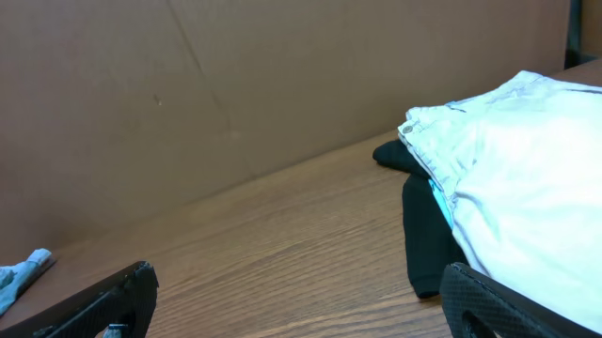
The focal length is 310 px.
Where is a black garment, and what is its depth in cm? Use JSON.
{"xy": [391, 155], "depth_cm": 49.3}
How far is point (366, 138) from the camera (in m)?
0.645
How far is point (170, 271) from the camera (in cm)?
46.6
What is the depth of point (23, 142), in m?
0.584
